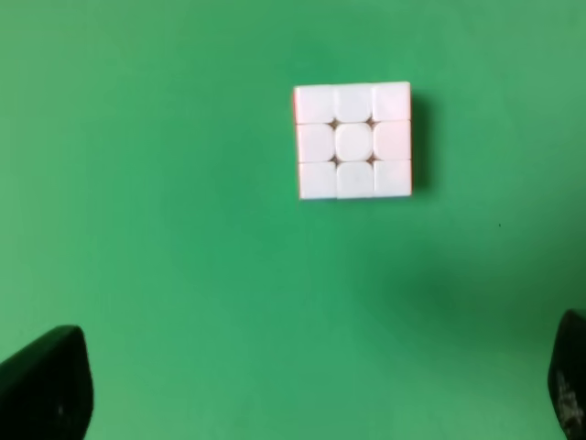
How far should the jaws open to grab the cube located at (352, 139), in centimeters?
5.7cm.
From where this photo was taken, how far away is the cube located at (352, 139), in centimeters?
28.0cm.
